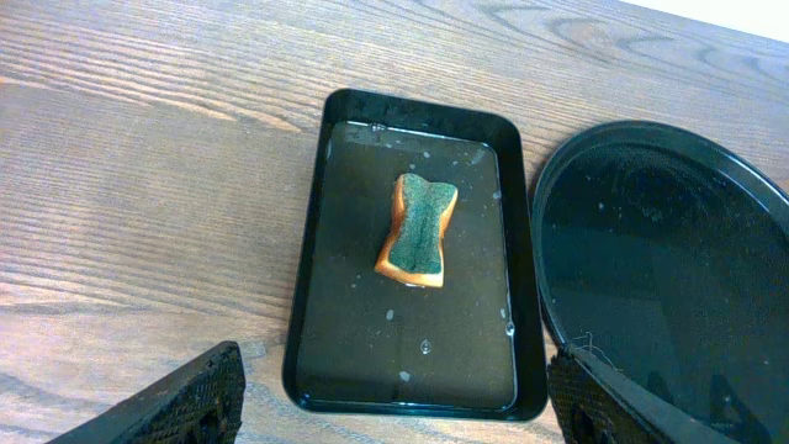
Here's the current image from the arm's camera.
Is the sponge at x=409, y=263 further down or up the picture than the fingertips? up
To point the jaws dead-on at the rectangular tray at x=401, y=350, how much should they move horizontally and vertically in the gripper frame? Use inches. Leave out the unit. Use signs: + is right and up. [0.1, -6.1]
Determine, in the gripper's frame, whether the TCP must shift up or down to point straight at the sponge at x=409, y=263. down
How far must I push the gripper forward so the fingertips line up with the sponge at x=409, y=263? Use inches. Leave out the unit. 7.9
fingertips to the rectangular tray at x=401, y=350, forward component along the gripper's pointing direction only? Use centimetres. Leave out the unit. 16.5
